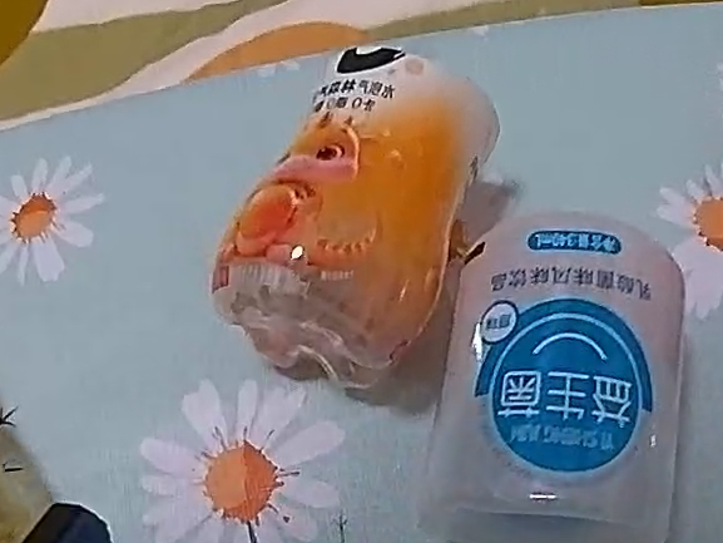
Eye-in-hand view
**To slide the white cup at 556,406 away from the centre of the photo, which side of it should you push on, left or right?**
Left.

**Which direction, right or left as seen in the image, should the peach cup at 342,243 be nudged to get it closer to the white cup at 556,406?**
Right.

